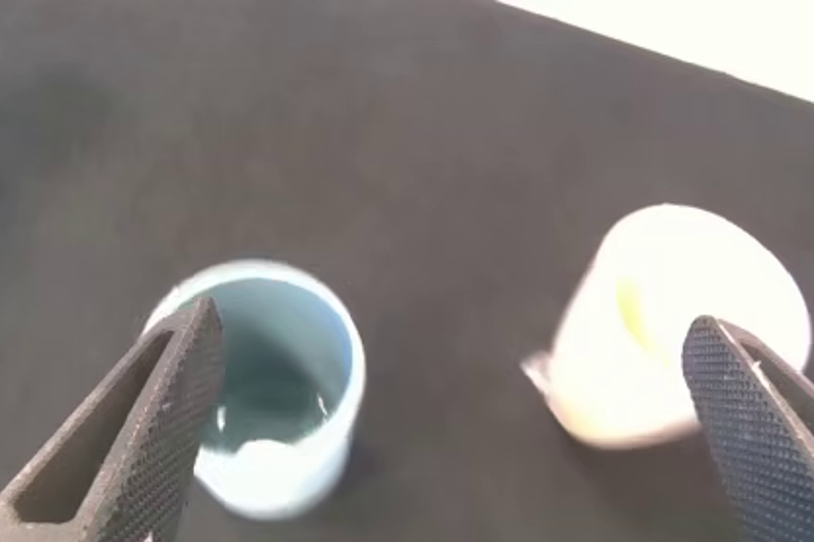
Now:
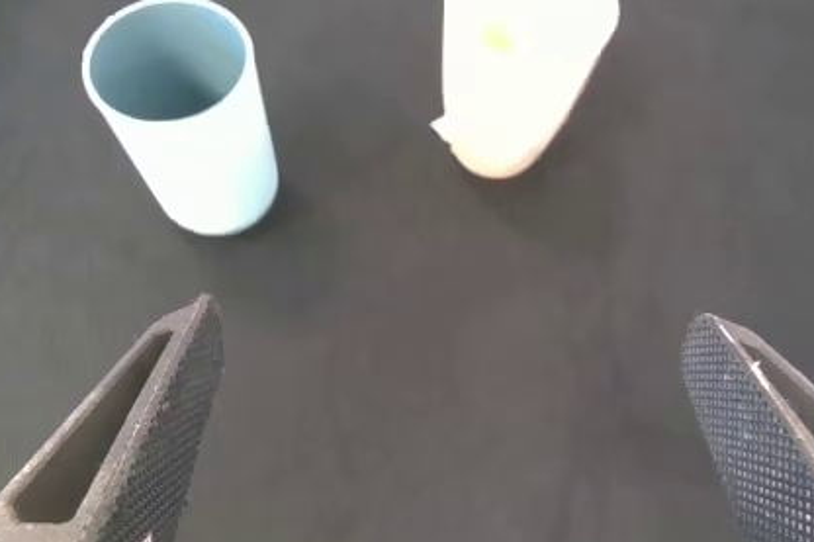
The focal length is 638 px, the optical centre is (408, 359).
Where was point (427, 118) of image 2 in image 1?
[521, 355]
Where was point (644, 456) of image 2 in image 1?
out of view
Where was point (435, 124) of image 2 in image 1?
[530, 367]
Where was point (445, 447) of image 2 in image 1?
out of view
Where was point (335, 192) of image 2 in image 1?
[412, 456]
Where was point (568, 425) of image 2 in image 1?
out of view
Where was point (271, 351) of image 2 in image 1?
out of view
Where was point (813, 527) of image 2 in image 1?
on the gripper
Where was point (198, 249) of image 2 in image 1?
[242, 525]
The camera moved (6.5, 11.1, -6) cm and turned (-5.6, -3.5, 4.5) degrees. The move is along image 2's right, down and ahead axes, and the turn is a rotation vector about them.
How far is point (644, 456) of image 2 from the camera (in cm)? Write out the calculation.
In image 1: out of view, so can't triangulate
Depth by eye: about 32.1 cm
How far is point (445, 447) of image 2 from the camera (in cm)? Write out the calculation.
In image 1: out of view, so can't triangulate
Depth by eye: about 31.9 cm
